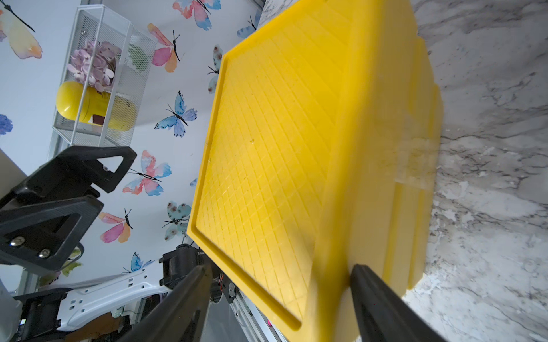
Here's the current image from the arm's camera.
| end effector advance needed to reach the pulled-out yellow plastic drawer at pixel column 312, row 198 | 0.029 meters. |
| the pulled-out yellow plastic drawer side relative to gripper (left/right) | Right. |
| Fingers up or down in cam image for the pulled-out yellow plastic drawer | Up. |
